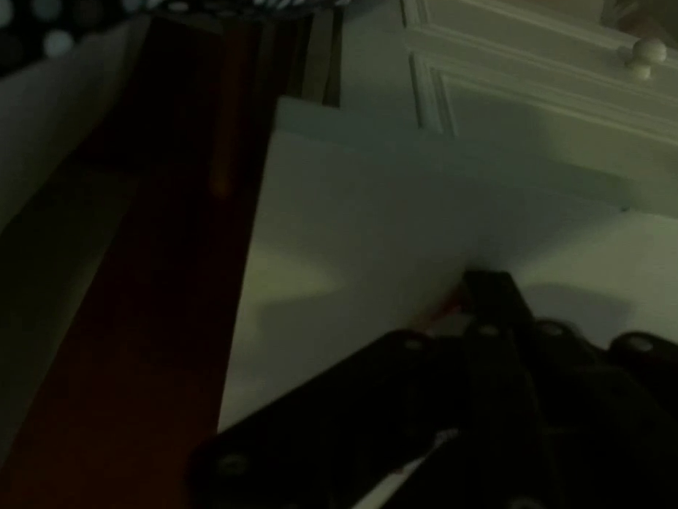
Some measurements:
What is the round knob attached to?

The white panelled furniture front

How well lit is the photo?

It is quite dark and dim, with soft shadows.

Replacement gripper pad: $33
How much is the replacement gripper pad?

$33

Guess how far the white tabletop seen at (332, 208) is from the lens. Answer in inches. Leave out the unit.

5.9

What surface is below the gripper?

A plain, pale, flat surface like a white tabletop is below it.

